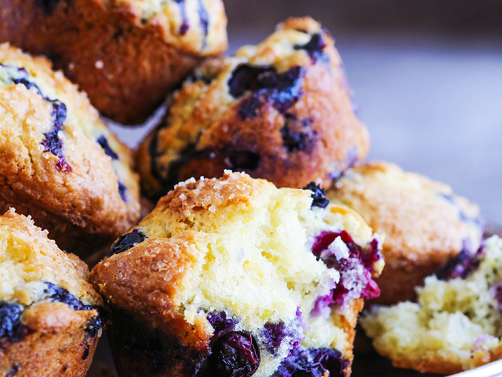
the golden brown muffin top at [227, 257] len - 7.1 centimetres
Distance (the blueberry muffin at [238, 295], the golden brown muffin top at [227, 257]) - 1.0 centimetres
